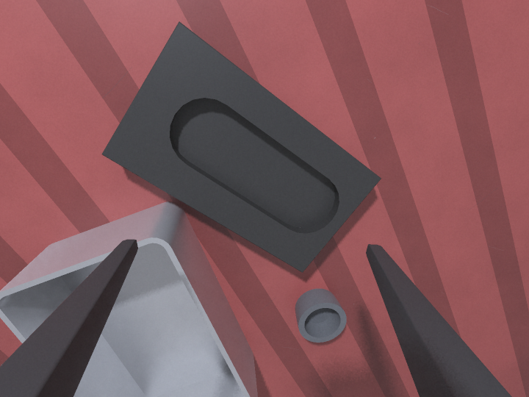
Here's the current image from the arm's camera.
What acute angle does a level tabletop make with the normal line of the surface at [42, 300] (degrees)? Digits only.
0
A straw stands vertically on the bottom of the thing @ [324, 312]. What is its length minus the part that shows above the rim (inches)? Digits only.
0.5
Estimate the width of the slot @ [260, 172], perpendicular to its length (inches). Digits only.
1.4
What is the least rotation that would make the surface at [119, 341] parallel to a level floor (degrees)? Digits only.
0
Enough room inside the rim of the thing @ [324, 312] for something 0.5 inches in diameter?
Yes
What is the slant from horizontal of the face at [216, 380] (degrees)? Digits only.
90
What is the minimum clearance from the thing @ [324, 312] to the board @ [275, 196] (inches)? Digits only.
1.1
